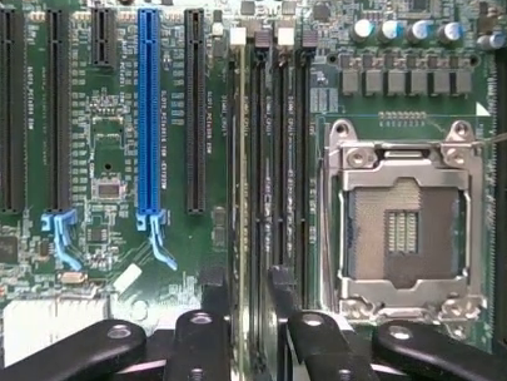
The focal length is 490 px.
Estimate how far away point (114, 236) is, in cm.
22.5
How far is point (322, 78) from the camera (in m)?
0.23
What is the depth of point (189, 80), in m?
0.22
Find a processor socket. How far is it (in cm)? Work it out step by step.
Position in the image: (404, 224)
Endpoints: (322, 227), (482, 227)
Span in pixels = 482 − 322 = 160 px
Actual span ≈ 7.5 cm
Distance from the camera = focal length × actual span / span in pixels = 490 × 7.5 / 160 = 23.0 cm
